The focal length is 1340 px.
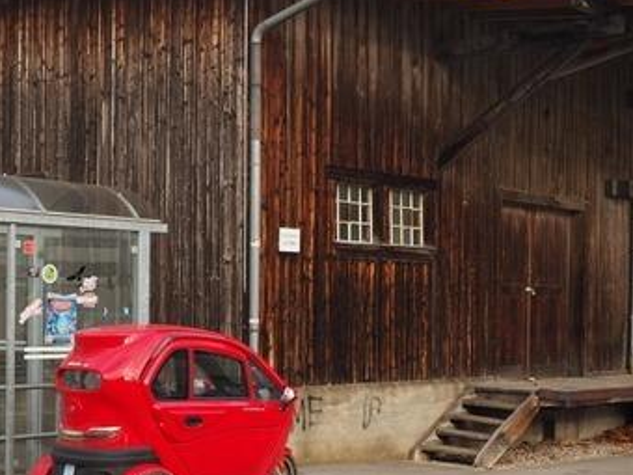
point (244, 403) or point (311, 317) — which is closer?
point (244, 403)

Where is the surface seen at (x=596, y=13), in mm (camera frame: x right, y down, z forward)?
(3244, -2586, 15401)

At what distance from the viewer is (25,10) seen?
1592 centimetres

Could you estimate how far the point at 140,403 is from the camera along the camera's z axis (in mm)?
9624

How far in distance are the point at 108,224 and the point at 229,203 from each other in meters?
1.71

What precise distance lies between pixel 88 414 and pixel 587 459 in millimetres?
8008

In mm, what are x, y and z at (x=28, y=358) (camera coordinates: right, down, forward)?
(-2551, 1072, 11972)

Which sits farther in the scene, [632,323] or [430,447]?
[632,323]

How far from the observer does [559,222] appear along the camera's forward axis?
61.7 feet

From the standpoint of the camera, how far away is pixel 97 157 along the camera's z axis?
15.0m

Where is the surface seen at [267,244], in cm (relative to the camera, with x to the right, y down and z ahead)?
(-51, 8, 1385)

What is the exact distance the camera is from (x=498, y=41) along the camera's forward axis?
652 inches

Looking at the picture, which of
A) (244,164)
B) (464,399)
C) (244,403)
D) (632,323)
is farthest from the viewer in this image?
(632,323)

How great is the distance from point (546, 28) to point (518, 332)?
4.09m

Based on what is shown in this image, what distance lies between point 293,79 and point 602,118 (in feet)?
22.8

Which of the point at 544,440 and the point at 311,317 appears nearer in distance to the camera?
the point at 311,317

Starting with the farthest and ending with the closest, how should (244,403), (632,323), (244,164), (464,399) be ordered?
(632,323), (464,399), (244,164), (244,403)

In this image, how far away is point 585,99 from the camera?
758 inches

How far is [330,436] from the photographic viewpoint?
14508mm

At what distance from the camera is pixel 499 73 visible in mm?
17391

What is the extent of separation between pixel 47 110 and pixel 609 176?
8.61m

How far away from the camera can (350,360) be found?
14.9 metres

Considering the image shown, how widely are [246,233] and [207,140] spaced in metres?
1.12
